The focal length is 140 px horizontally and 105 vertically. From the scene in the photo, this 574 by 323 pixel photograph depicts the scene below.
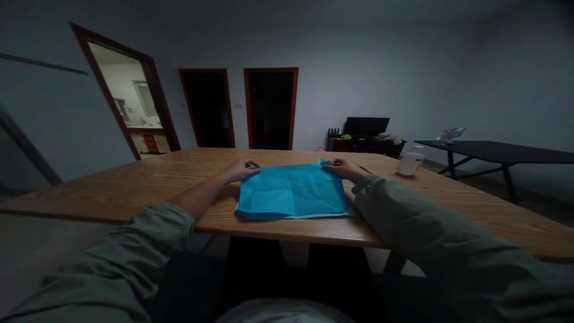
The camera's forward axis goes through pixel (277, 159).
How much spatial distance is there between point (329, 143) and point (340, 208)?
227.0cm

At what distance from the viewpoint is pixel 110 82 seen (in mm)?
2190

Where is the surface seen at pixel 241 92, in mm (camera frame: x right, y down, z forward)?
(-599, -1491, 2347)

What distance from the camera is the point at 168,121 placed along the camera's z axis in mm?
2185

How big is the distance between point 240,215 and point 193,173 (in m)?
0.355

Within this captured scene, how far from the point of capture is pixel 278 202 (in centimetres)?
35.4

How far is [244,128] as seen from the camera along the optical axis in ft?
8.521

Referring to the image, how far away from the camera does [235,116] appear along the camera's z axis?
2.548 meters

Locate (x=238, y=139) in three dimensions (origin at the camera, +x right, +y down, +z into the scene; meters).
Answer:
(-0.761, -0.515, 2.741)

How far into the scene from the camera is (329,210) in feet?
1.073

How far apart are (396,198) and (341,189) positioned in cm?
12.5

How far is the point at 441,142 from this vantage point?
139.5 centimetres

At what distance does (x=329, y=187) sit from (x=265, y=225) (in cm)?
20.2

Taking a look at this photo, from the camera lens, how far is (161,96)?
198.2cm

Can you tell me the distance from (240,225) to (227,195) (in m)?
0.135

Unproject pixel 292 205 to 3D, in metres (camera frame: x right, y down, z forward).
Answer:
(0.036, 0.151, 0.345)

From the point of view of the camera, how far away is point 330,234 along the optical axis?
26.9cm
